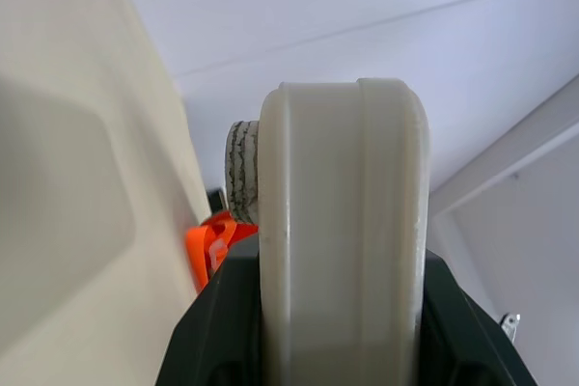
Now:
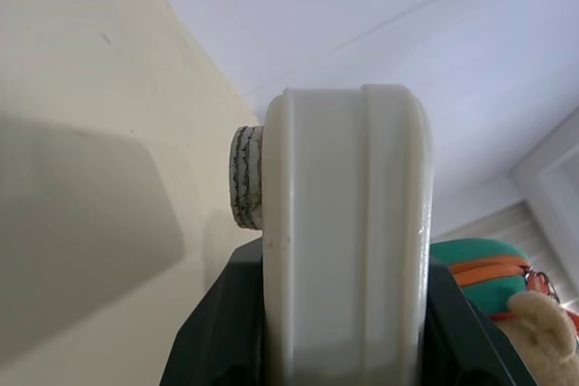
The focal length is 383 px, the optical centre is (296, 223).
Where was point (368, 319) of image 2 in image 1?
moved
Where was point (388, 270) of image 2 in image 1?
moved
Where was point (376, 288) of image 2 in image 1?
moved
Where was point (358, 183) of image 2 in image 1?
moved
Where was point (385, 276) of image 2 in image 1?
moved
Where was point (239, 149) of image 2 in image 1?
on the gripper
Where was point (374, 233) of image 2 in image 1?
moved
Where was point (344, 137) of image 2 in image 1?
moved
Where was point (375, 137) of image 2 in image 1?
moved
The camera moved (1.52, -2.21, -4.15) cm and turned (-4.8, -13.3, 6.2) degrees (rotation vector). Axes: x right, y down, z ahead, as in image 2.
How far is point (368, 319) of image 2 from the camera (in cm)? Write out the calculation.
In image 1: it moved, so can't triangulate
Depth by eye ≈ 6.1 cm
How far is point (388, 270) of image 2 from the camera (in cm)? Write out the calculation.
In image 1: it moved, so can't triangulate
Depth by eye ≈ 6.1 cm
